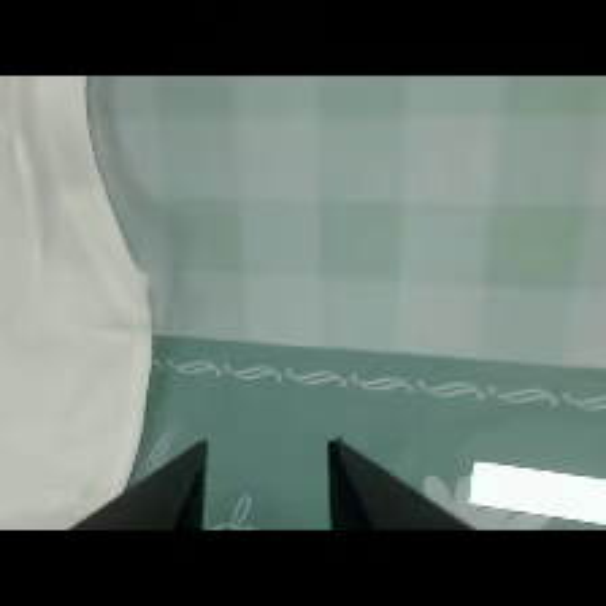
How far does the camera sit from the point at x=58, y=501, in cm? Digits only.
43

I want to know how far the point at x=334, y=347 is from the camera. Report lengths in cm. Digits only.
34

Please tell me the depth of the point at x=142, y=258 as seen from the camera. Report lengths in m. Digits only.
0.35

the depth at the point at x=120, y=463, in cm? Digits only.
41

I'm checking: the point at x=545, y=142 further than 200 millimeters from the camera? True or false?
true

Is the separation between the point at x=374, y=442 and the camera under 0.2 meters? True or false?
false

